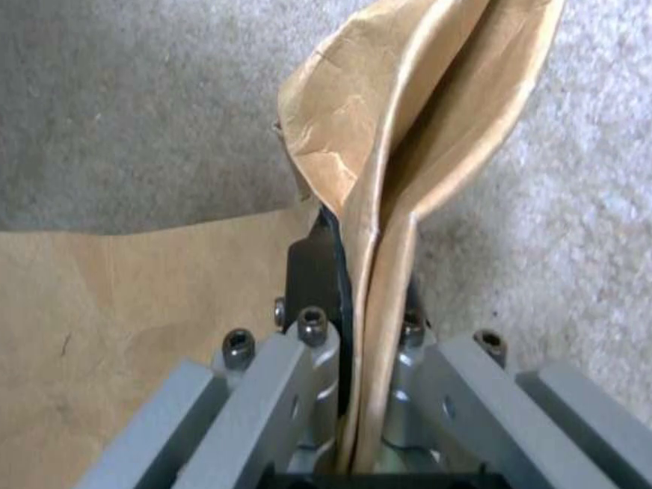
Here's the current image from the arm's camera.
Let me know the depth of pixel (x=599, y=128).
approximately 17.2 cm
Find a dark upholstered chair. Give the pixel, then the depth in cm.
I can't tell, because I don't see any dark upholstered chair.
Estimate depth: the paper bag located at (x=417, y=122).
approximately 11.3 cm
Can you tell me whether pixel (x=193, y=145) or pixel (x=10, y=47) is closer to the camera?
pixel (x=193, y=145)
